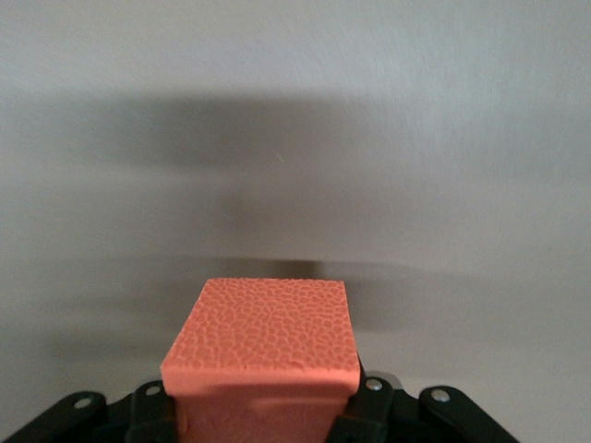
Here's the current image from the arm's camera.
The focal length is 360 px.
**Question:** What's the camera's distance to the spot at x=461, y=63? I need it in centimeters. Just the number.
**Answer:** 14.6

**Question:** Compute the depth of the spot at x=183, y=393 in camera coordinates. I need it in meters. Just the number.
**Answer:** 0.108

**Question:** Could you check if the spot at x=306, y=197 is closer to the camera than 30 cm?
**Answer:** yes

